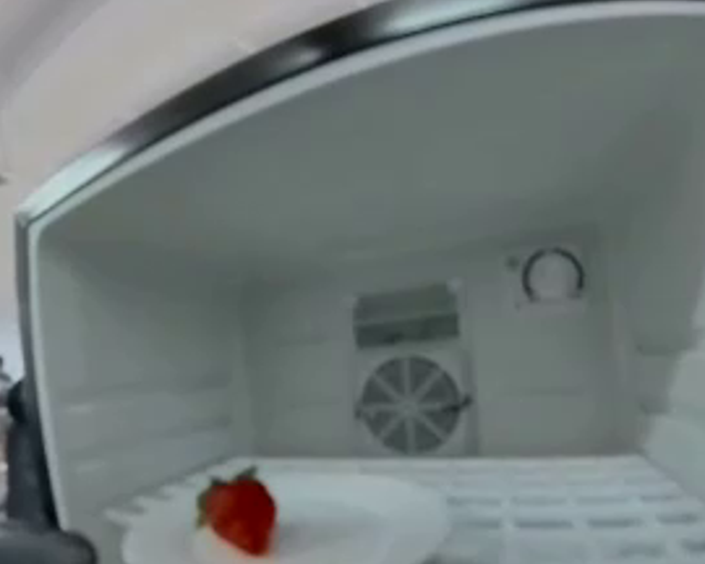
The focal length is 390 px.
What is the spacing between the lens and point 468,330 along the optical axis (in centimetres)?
31.6

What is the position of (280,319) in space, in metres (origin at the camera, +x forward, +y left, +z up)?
(0.369, 0.067, -0.035)

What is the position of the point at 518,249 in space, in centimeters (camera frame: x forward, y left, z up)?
(31.3, -12.9, 2.8)

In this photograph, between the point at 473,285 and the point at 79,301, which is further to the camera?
the point at 473,285

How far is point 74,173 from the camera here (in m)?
0.19

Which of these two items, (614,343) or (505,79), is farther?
(614,343)

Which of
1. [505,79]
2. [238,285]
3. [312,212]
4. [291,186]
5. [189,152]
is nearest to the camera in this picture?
[505,79]

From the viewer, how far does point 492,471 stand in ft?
0.81

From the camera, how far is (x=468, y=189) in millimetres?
248

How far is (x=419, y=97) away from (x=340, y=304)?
0.22 m

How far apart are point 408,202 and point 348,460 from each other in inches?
8.53

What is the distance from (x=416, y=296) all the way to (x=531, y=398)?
122 millimetres

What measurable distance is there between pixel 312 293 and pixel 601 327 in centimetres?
24.0

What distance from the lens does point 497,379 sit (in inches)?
11.88

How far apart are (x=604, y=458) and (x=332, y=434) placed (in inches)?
8.72

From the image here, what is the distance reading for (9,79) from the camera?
5.797 feet

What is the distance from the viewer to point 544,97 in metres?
0.16

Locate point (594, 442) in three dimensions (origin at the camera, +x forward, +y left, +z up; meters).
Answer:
(0.270, -0.190, -0.111)

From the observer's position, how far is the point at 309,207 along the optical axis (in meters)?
0.25

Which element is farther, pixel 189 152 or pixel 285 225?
pixel 285 225

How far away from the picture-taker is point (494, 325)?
31.1 cm

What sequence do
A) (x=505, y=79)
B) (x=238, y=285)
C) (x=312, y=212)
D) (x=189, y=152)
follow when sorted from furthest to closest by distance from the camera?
(x=238, y=285), (x=312, y=212), (x=189, y=152), (x=505, y=79)

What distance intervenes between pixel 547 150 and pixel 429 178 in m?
0.06
